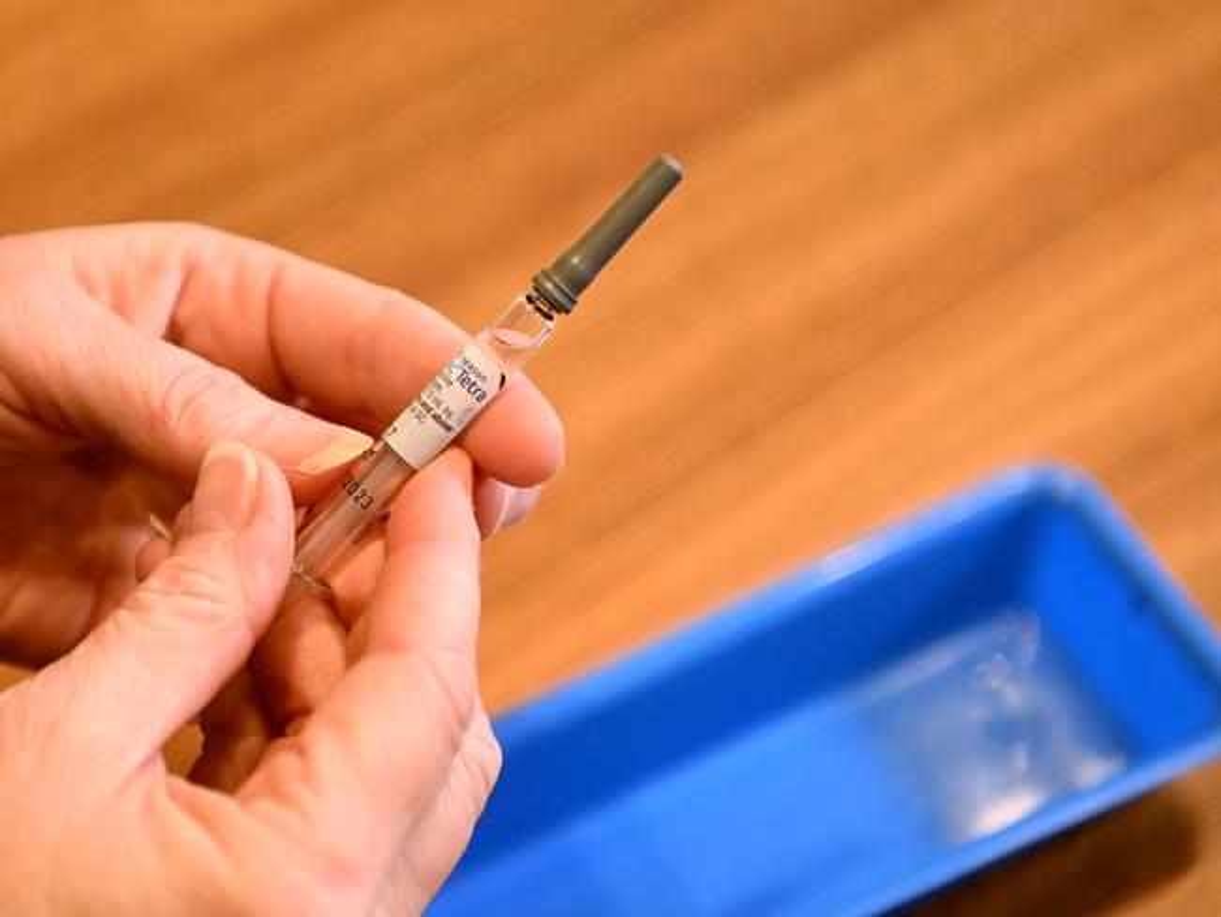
**wondering how long the needle cap at (x=605, y=235) is
Report lengths in meters. Number only.**
0.026

**need width of the syringe label at (x=446, y=406)
Report lengths in meters. Number only.**
0.008

**Does a 0.02 meters opening suffice to grasp the syringe at (x=470, y=382) across its width? Write 1 for yes and 0 for no.**
1

